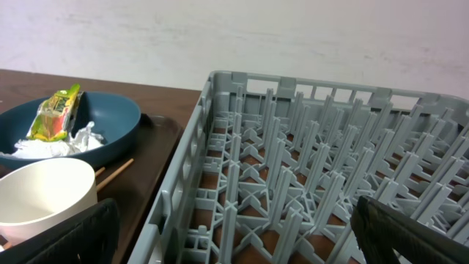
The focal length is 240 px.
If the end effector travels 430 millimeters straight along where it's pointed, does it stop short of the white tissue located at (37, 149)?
Nope.
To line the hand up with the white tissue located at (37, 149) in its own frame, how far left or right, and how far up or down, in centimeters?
The gripper should go 25.3 centimeters left and 7.6 centimeters down.
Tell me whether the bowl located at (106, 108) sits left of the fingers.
Yep.
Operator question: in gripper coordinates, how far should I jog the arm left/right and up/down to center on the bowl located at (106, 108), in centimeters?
In gripper coordinates, pointing the fingers straight at the bowl located at (106, 108) calls for a shift of 22.9 centimeters left and 7.0 centimeters down.
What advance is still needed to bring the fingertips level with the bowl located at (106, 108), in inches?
About 13.1 inches.
